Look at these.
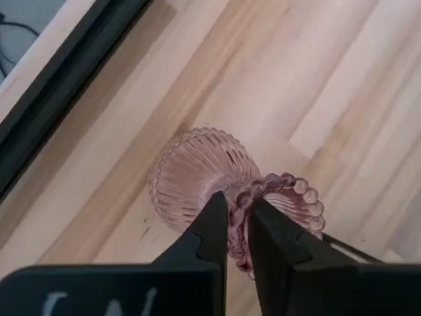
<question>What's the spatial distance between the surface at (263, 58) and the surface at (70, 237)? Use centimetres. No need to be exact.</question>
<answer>17 centimetres.</answer>
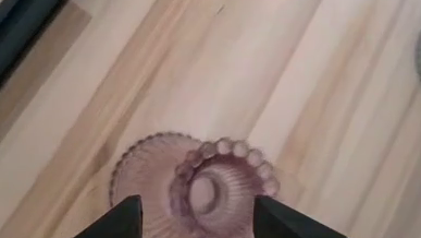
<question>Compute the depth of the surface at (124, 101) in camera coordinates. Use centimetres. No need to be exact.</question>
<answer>20 centimetres.</answer>
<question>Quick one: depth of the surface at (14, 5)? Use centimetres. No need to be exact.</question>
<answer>17 centimetres.</answer>
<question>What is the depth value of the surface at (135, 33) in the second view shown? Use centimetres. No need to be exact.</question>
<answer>21 centimetres.</answer>
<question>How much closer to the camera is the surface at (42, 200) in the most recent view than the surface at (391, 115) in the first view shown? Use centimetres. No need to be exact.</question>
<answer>5 centimetres.</answer>
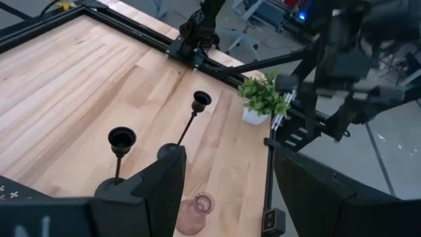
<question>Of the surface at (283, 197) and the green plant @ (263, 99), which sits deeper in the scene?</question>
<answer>The green plant @ (263, 99).</answer>
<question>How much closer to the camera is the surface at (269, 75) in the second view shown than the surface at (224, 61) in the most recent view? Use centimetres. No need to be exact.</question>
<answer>61 centimetres.</answer>
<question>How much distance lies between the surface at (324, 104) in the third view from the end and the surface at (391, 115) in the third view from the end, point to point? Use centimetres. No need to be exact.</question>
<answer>6 centimetres.</answer>
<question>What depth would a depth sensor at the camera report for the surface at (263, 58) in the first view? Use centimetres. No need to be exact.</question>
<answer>20 centimetres.</answer>
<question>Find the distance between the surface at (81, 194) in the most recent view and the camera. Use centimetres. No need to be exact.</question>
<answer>39 centimetres.</answer>
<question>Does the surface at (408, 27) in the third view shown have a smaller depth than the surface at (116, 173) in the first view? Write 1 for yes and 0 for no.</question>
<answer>0</answer>
